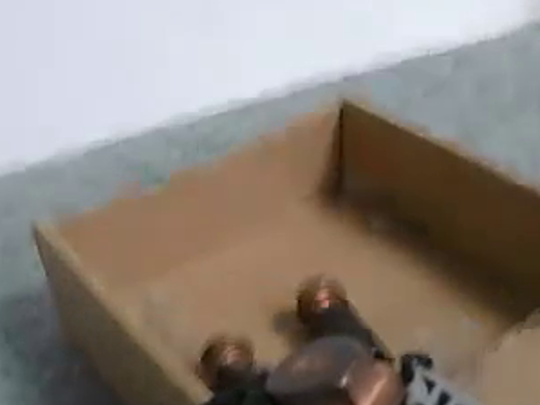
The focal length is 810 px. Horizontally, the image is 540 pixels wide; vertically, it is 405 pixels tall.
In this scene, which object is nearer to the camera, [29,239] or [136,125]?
[29,239]

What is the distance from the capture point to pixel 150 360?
0.777 feet

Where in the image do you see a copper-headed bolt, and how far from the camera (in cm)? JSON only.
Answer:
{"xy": [327, 386], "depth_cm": 11.0}

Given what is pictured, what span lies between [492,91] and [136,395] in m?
0.310

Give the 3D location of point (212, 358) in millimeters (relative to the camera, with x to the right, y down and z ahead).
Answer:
(-20, 55, 283)

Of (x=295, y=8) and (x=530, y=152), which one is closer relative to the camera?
(x=530, y=152)

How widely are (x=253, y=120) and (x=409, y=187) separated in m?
0.153

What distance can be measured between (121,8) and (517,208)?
0.249 meters

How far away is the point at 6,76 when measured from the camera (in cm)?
43.5

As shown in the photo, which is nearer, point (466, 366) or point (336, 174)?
point (466, 366)

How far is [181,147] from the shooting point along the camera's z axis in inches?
17.83

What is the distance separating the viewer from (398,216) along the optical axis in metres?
0.357

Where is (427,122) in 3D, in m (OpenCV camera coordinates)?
(0.088, -0.045, 0.458)

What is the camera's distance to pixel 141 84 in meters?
0.472

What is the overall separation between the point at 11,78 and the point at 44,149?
0.043 metres

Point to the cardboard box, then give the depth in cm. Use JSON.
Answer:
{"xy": [125, 273], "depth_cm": 34.0}

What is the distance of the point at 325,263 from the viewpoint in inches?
13.74

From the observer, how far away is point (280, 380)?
0.116m

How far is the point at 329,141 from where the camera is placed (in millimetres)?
377
